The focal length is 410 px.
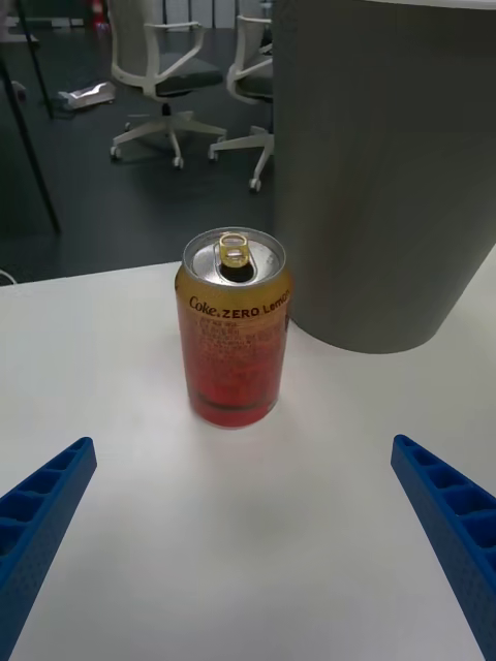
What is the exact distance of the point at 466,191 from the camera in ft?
0.733

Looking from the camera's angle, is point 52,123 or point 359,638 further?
point 52,123

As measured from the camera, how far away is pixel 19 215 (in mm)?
1827

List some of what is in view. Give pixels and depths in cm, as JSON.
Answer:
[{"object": "can", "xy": [235, 327], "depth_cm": 20.8}, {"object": "gray bin", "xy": [383, 175], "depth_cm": 22.5}]

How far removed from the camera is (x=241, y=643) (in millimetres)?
198

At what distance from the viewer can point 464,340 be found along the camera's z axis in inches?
13.82

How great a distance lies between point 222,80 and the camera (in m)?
2.053

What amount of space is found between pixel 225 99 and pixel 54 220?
6.116 ft

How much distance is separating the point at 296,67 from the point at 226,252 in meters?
0.111

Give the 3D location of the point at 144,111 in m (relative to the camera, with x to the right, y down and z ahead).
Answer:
(-0.716, -1.554, 2.824)

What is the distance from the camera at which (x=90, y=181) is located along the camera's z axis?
207.1 cm

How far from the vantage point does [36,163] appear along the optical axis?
1553 mm

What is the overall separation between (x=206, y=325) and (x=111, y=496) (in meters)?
0.125

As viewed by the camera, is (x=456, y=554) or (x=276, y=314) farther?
(x=276, y=314)

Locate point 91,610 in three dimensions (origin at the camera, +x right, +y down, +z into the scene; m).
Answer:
(-0.079, 0.142, 0.205)

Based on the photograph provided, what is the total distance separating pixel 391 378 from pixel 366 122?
0.189 metres

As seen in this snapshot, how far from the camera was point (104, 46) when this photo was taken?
12.703 feet

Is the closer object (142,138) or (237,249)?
(237,249)
